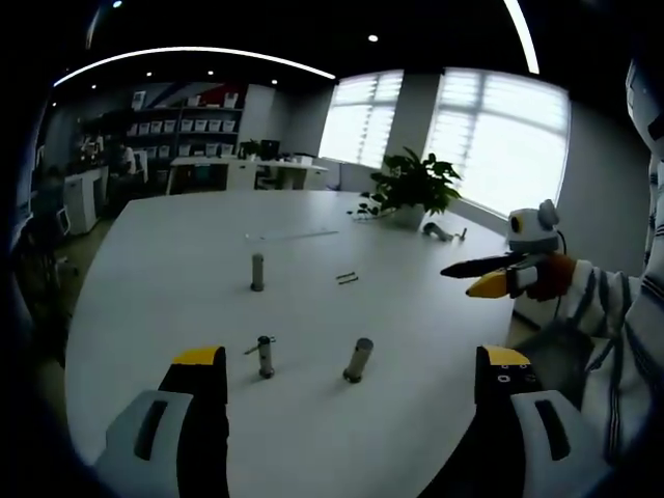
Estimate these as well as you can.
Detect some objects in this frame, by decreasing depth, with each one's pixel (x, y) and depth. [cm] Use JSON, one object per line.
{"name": "white storage bin", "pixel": [226, 149], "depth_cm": 386.6}
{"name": "white storage bin", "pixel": [211, 148], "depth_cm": 363.2}
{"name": "white window blind", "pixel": [357, 129], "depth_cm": 334.1}
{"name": "white storage bin", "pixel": [230, 100], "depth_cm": 333.2}
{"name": "white storage bin", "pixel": [200, 125], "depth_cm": 323.1}
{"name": "white desk", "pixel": [241, 175], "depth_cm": 247.3}
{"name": "green potted plant", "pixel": [411, 188], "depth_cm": 88.2}
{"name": "metal cylinder", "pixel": [257, 259], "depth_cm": 33.5}
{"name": "metal cylinder", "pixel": [363, 350], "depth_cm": 21.8}
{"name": "metal cylinder", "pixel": [266, 370], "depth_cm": 21.2}
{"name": "white desk", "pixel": [298, 391], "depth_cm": 21.1}

